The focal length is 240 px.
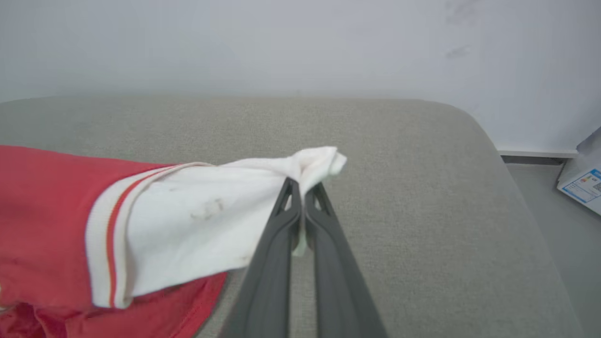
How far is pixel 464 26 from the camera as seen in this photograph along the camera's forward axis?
44.8cm

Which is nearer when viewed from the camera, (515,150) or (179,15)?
(179,15)

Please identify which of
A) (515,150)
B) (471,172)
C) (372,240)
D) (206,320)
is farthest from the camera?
(515,150)

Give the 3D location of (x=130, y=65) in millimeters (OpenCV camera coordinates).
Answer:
(-431, -262, 576)

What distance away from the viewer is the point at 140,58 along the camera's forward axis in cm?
55.9

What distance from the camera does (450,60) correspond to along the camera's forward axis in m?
0.504

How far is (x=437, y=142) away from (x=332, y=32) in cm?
30.8

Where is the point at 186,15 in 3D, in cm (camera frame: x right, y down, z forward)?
(-23.7, -32.0, 47.6)

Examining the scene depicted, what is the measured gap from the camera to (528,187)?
2.295 feet

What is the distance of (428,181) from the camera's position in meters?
0.315

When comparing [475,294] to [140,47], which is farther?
[140,47]

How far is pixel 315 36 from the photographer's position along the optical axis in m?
0.490

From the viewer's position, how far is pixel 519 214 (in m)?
0.291

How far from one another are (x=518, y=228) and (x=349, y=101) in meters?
0.310

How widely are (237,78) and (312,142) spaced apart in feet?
1.134

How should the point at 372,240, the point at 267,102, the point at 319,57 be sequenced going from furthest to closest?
the point at 319,57
the point at 267,102
the point at 372,240

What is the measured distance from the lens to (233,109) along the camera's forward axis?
41.5 centimetres

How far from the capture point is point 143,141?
0.364 metres

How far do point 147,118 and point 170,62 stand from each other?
0.240 meters

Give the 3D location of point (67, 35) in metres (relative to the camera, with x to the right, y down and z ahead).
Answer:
(-0.556, -0.319, 0.520)

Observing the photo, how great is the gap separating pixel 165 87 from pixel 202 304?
58.8 cm

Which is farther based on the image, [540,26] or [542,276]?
[540,26]

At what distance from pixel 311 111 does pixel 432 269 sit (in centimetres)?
29.1
